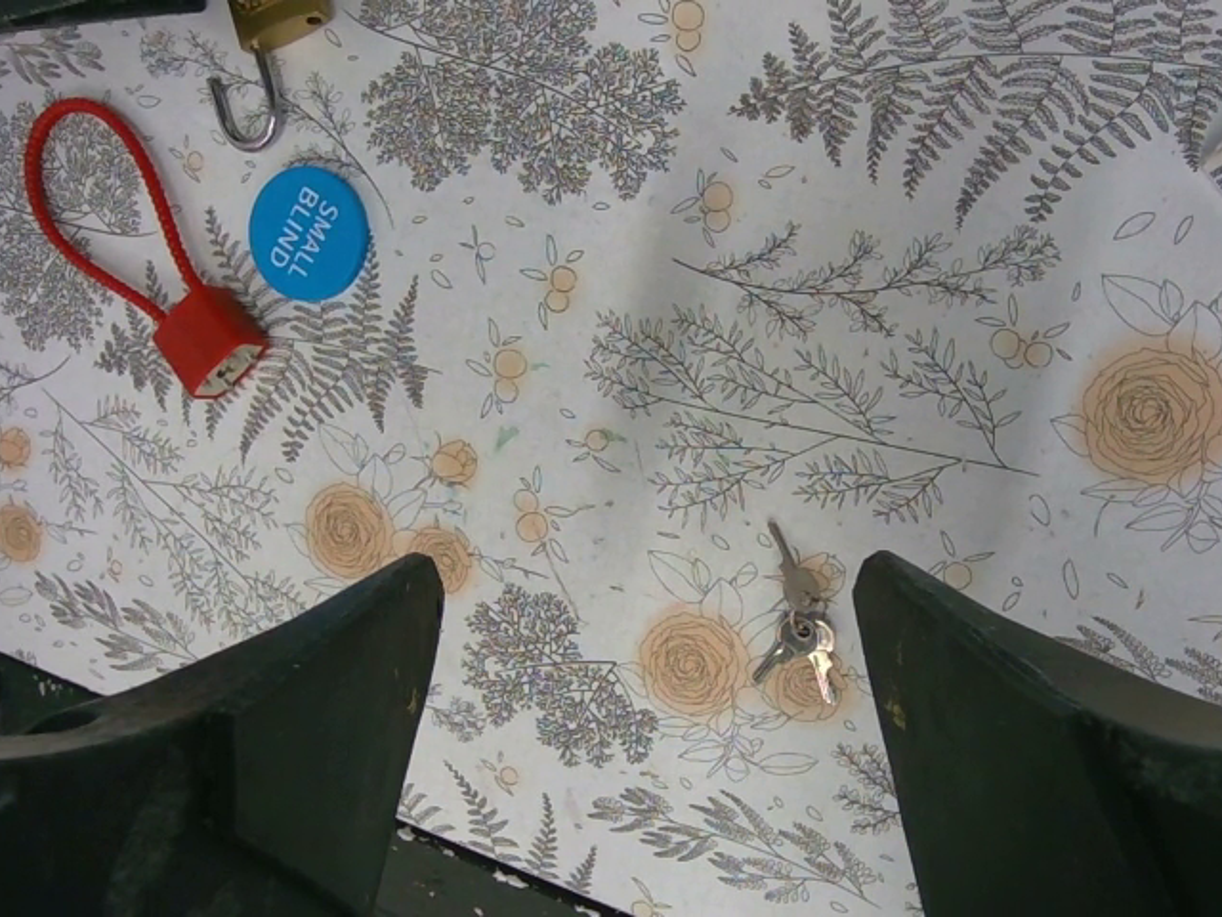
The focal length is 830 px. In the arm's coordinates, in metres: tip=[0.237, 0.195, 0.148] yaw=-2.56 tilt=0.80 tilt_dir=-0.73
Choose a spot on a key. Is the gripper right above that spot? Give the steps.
Key: at (820, 658)
Where the gripper would land: (759, 475)
Gap right in the picture ~ 0.021 m
Gap up in the picture ~ -0.064 m
Picture right, in the arm's axes = (cos(yaw), sin(yaw)) = (cos(-2.56), sin(-2.56)) = (-0.836, -0.549)
Picture up, in the arm's axes = (-sin(yaw), cos(yaw)) = (0.549, -0.836)
Move = gap right * picture right + gap up * picture up = 0.021 * (-0.836, -0.549) + (-0.064) * (0.549, -0.836) = (-0.053, 0.042) m
New position = tip + move = (0.237, 0.195) + (-0.053, 0.042) = (0.184, 0.237) m
Distance to move = sqrt((-0.053)**2 + 0.042**2) = 0.068 m
Lined up (within 0.02 m)? 0.068 >= 0.02, so no
